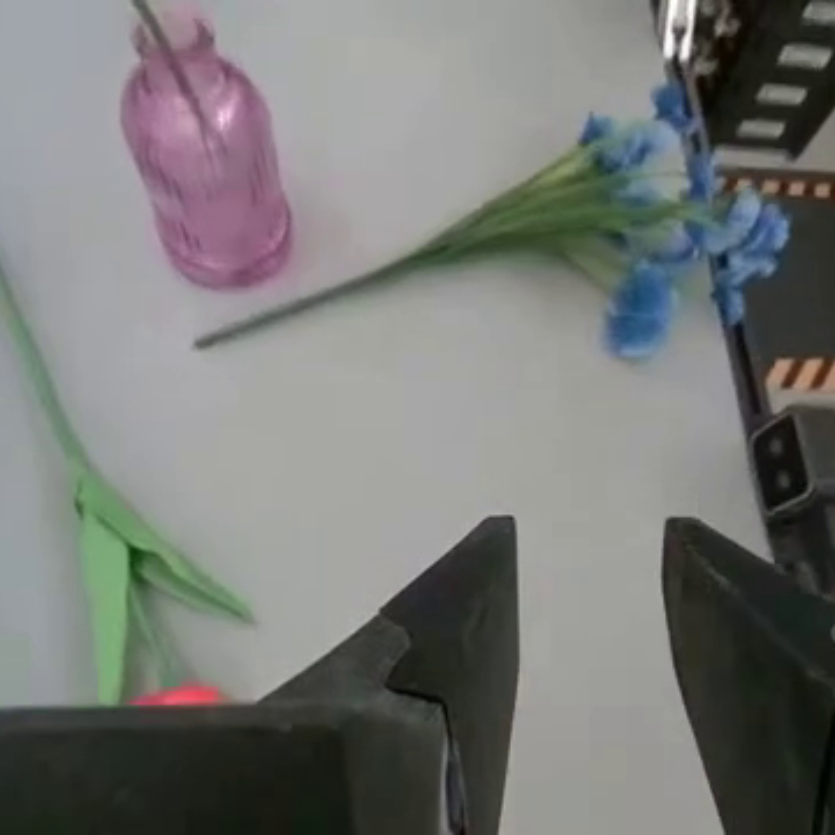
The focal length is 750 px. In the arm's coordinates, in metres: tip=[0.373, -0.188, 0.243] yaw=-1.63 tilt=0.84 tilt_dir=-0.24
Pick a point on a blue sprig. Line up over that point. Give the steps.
Blue sprig: at (666, 214)
Going straight down, the gripper lands at: (433, 723)
Gap right in the picture ≈ 0.103 m
Gap up in the picture ≈ 0.246 m
Picture right, in the arm's axes = (cos(yaw), sin(yaw)) = (cos(-1.63), sin(-1.63)) = (-0.059, -0.998)
Picture up, in the arm's axes = (-sin(yaw), cos(yaw)) = (0.998, -0.059)
Move = gap right × picture right + gap up × picture up = 0.103 × (-0.059, -0.998) + 0.246 × (0.998, -0.059) = (0.239, -0.117) m
Goal = tip + move = (0.373, -0.188) + (0.239, -0.117) = (0.612, -0.305) m
Length of the move = √(0.239² + (-0.117)²) = 0.266 m
Lined up before the move (within 0.02 m)? 0.266 ≥ 0.02, so no
